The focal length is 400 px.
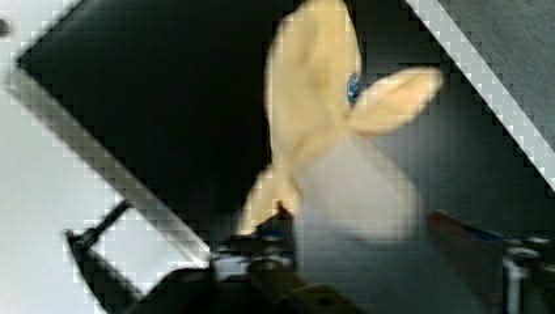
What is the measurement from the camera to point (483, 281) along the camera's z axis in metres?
0.14

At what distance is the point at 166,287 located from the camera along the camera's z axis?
97mm

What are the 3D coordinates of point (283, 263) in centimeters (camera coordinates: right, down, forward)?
(0.0, 3.1, 11.2)

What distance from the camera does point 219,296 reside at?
4.04 inches

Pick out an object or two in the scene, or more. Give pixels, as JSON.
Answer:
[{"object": "banana", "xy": [313, 123]}]

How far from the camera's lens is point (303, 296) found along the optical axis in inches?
3.38

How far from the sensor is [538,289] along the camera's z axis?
0.366 feet

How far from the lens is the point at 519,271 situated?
11.9cm

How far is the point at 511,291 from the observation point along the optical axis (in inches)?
4.81

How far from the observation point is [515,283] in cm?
12.1
